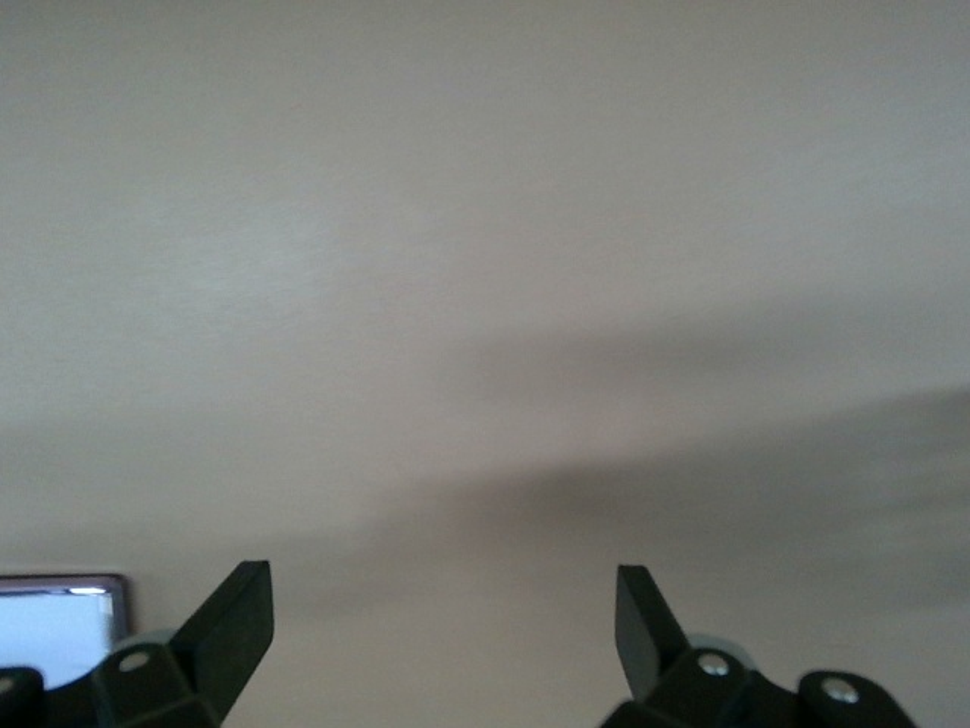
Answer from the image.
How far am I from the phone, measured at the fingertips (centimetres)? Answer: Roughly 23.8 centimeters.
